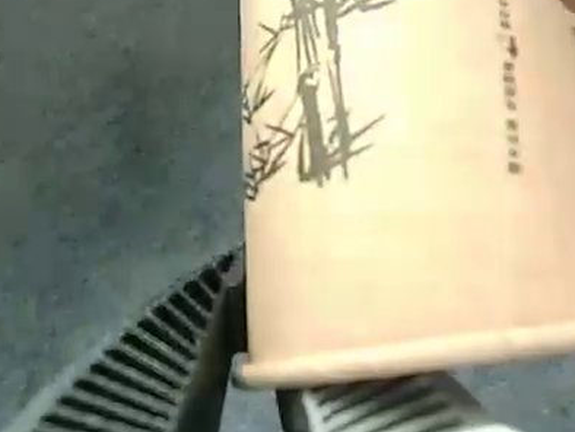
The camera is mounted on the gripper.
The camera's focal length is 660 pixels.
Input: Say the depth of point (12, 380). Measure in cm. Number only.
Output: 39.5
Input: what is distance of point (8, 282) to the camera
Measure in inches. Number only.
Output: 16.0
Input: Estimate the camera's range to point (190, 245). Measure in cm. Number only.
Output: 36.8
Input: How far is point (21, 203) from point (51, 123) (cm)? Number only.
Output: 5.4
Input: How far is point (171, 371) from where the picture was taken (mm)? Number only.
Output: 99
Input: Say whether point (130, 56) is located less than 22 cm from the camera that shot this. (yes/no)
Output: No
